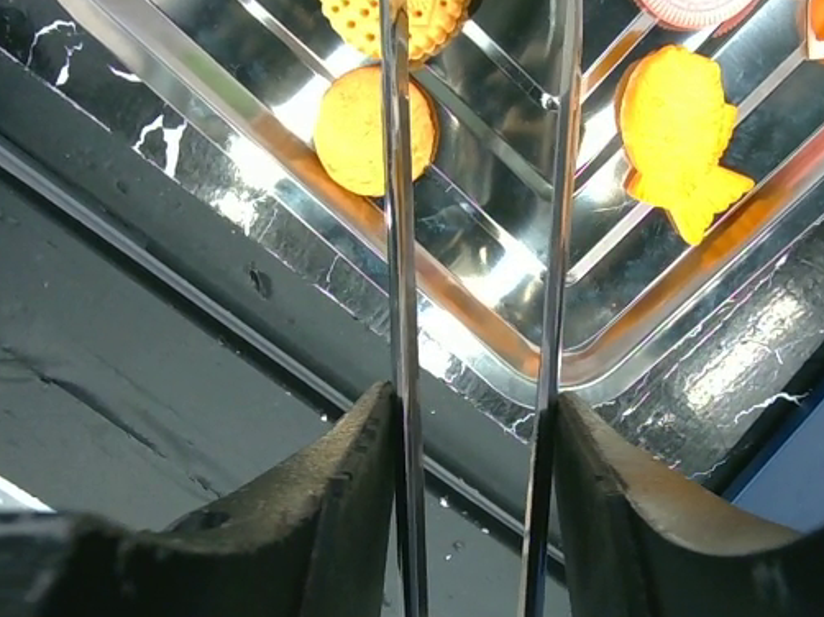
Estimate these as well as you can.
The horizontal direction the round cookie at pixel column 348, row 132 must move in the image to reach the tray at pixel column 206, row 5 is left.
Toward the tray at pixel column 206, row 5, the round cookie at pixel column 348, row 132 must move in the image in this vertical direction: up.
